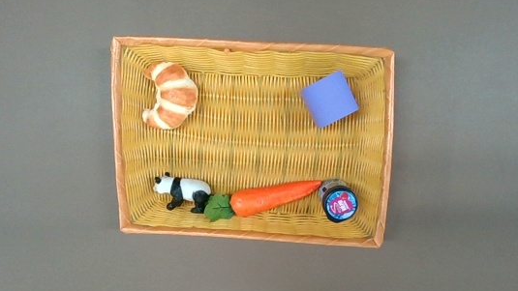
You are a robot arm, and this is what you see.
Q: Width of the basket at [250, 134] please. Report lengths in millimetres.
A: I'd put it at 277 millimetres.
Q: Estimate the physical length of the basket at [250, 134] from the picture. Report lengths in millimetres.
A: Around 398 millimetres long.
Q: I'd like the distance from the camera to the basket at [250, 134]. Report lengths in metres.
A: About 0.591 metres from the camera.
